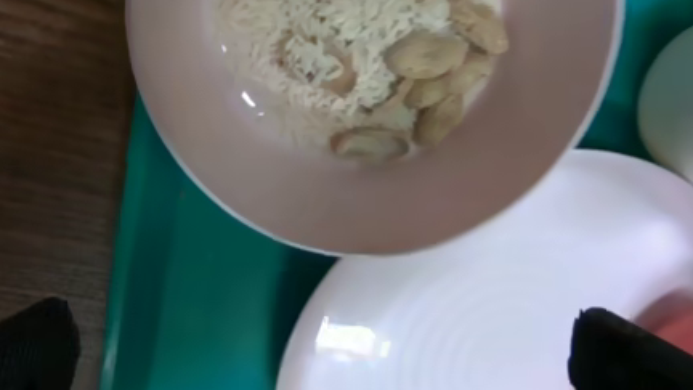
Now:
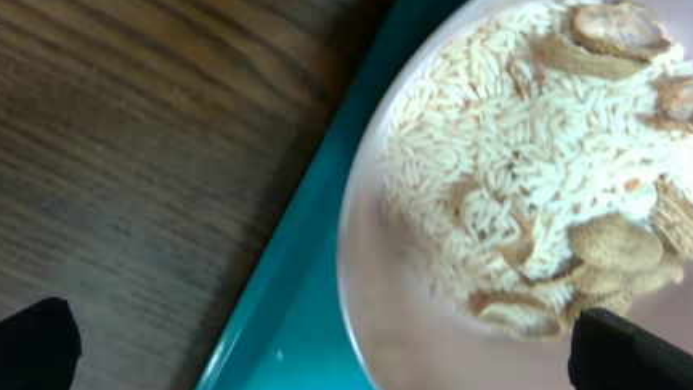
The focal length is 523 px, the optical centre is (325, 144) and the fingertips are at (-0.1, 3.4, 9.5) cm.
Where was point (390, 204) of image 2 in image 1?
[234, 75]
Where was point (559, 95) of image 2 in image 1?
out of view
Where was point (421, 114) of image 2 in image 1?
out of view
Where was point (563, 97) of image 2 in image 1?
out of view
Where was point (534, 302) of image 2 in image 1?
[383, 129]
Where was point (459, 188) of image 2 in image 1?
[282, 43]
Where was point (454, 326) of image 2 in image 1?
[328, 169]
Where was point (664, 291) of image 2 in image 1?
[485, 88]
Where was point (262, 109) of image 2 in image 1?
[103, 23]
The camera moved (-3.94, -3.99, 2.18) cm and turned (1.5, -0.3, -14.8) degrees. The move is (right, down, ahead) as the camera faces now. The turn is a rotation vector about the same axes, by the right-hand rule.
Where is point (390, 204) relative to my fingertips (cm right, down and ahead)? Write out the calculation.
Same point in image 1: (234, 75)
Lens distortion: small
Corrected for the turn = (234, 75) rotated by (-1.5, 0.3, 14.8) degrees = (256, 68)
Disparity in y = 68 - 204 = -136 px
Pixels from centre = 68 - 144 = -76 px
Depth = (focal length × move down - pixels from centre × move ahead) / disparity = (523 × (-3.99) - (-76) × 2.18) / (-136) = (-2086.77 - (-165.68)) / (-136) = -1921.09 / (-136) = 14.1 cm
Right of the camera = (x - centre x) × depth / focal length = (390 - 325) × 14.1 / 523 = 1.8 cm
Down from the camera = (y - centre y) × depth / focal length = (204 - 144) × 14.1 / 523 = 1.6 cm
From the fingertips = (right, down, depth) - fingertips = (1.8, 1.6, 14.1) - (-0.1, 3.4, 9.5) = (1.9, -1.8, 4.6) cm
Between the fingers? no
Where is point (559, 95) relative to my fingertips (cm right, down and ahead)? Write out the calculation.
Same point in image 1: out of view, so can't triangulate
Estimated depth ≈ 12.7 cm
Right of the camera = (x - centre x) × depth / focal length = (559 - 325) × 12.7 / 523 = 5.7 cm
Down from the camera = (y - centre y) × depth / focal length = (95 - 144) × 12.7 / 523 = -1.2 cm
From the fingertips = (right, down, depth) - fingertips = (5.7, -1.2, 12.7) - (-0.1, 3.4, 9.5) = (5.8, -4.6, 3.2) cm
Between the fingers? no
